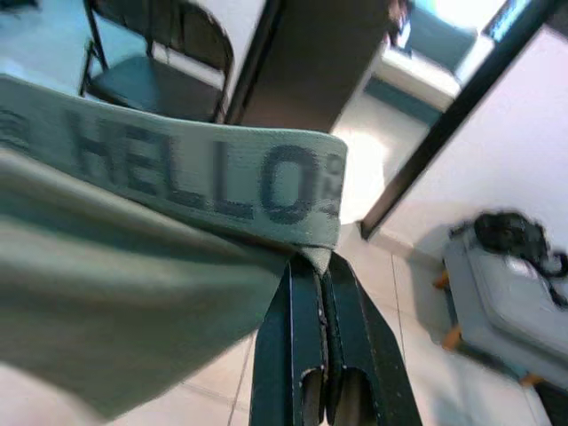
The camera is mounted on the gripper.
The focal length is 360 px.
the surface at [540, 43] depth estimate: 102.2 centimetres.
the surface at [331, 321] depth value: 7.3 centimetres.
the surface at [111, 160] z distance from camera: 12.3 centimetres.
